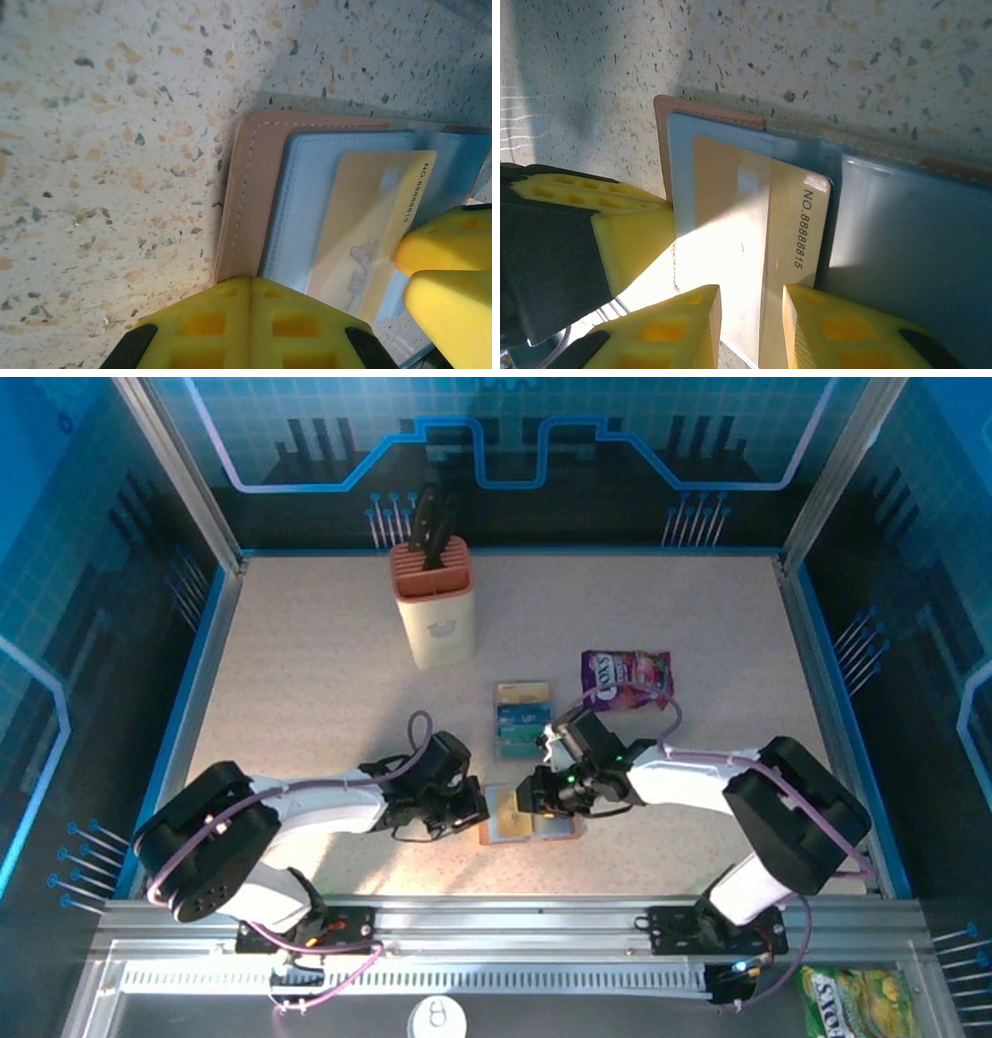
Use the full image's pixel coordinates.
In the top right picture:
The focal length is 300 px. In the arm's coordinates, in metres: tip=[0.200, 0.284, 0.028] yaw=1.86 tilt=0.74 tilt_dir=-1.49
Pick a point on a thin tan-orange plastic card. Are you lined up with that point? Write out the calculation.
Thin tan-orange plastic card: pixel (769, 223)
Going straight down, the gripper lands at: (771, 284)
Offset right in the picture ~ -0.001 m
Offset up in the picture ~ 0.022 m
Picture right, in the arm's axes = (cos(yaw), sin(yaw)) = (cos(1.86), sin(1.86)) = (-0.285, 0.958)
Picture up, in the arm's axes = (-sin(yaw), cos(yaw)) = (-0.958, -0.285)
Move = offset right * picture right + offset up * picture up = -0.001 * (-0.285, 0.958) + 0.022 * (-0.958, -0.285) = (-0.021, -0.007) m
New position = tip + move = (0.200, 0.284) + (-0.021, -0.007) = (0.179, 0.277) m
Length of the move = sqrt((-0.021)**2 + (-0.007)**2) = 0.022 m
Lined up (within 0.02 m)? 0.022 >= 0.02, so no
